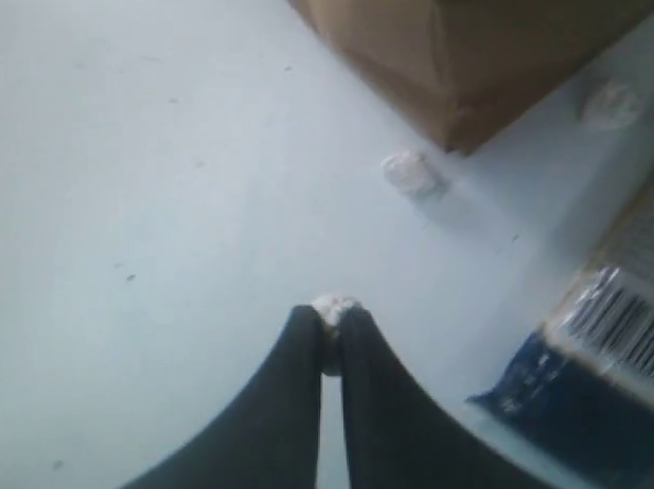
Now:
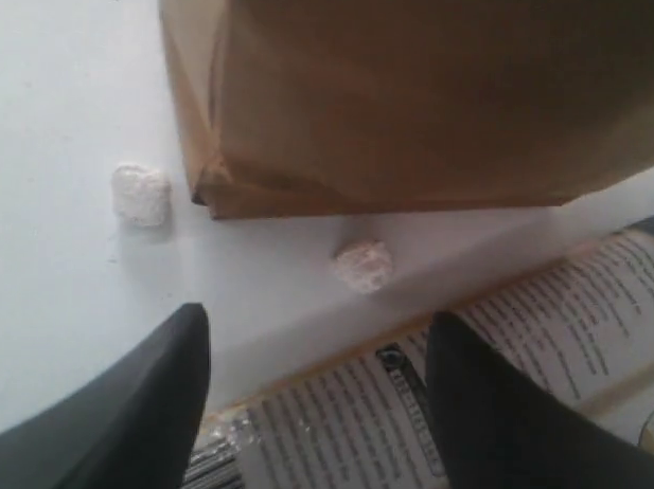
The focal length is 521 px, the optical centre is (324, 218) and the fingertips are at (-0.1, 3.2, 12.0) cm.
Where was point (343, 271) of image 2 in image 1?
[596, 121]
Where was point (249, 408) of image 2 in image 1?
[605, 256]
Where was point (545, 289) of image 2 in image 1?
out of view
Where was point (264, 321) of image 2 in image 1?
[563, 194]
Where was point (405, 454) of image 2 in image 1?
out of view
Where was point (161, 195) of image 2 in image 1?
[421, 165]
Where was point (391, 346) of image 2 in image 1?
out of view
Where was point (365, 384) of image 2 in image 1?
out of view
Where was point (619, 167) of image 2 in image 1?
out of view
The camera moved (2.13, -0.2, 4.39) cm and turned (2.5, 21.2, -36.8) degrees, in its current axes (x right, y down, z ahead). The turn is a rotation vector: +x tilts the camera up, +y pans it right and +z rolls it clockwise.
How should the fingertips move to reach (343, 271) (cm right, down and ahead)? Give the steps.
Match in image 1: (596, 121)
Lens distortion: too large to triangulate
Estimated depth ≈ 18.5 cm
Right of the camera = (x − centre x) × depth / focal length = (343 − 324) × 18.5 / 521 = 0.7 cm
Down from the camera = (y − centre y) × depth / focal length = (271 − 218) × 18.5 / 521 = 1.9 cm
Offset = (right, down, depth) − fingertips = (0.7, 1.9, 18.5) − (-0.1, 3.2, 12.0) = (0.8, -1.3, 6.5) cm
Between the fingers? no
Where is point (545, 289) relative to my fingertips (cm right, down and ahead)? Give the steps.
Match in image 1: out of view, so can't triangulate
Estimated depth ≈ 17.7 cm
Right of the camera = (x − centre x) × depth / focal length = (545 − 324) × 17.7 / 521 = 7.5 cm
Down from the camera = (y − centre y) × depth / focal length = (289 − 218) × 17.7 / 521 = 2.4 cm
Offset = (right, down, depth) − fingertips = (7.5, 2.4, 17.7) − (-0.1, 3.2, 12.0) = (7.6, -0.8, 5.7) cm
Between the fingers? no
